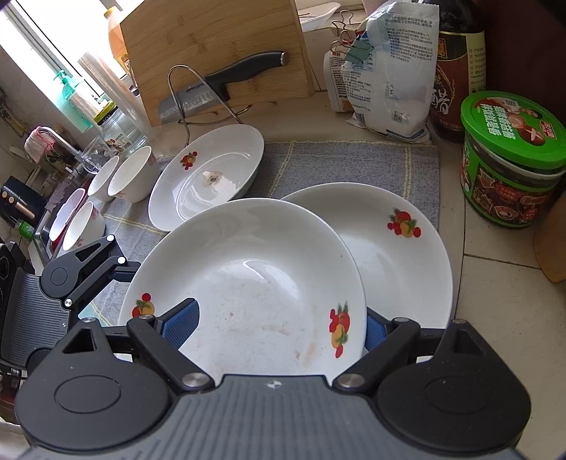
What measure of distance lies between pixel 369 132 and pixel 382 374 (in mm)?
290

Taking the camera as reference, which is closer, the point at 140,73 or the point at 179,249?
the point at 179,249

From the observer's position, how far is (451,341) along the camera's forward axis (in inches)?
2.68

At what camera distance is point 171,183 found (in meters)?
0.370

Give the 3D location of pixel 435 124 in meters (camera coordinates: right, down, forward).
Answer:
(0.179, -0.130, 0.230)

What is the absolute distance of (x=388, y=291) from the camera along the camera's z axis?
18.2 centimetres

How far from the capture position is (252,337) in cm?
15.2

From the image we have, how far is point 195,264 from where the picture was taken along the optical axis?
188 mm

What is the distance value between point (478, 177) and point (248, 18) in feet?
1.007

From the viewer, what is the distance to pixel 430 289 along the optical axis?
0.152 m

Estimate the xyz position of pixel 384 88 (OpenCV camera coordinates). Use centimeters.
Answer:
(11.1, -15.4, 21.4)

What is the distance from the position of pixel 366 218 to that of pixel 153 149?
51.2cm

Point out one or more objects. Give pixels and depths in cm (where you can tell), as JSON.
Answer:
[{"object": "sauce bottle", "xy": [456, 63], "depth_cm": 14.5}, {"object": "green-lidded jar", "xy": [512, 155]}, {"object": "knife", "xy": [226, 81], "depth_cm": 30.0}]

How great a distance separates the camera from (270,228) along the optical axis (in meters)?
0.168

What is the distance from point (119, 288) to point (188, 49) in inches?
14.62

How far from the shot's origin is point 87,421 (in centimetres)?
3.4

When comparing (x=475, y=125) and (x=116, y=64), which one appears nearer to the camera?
(x=475, y=125)
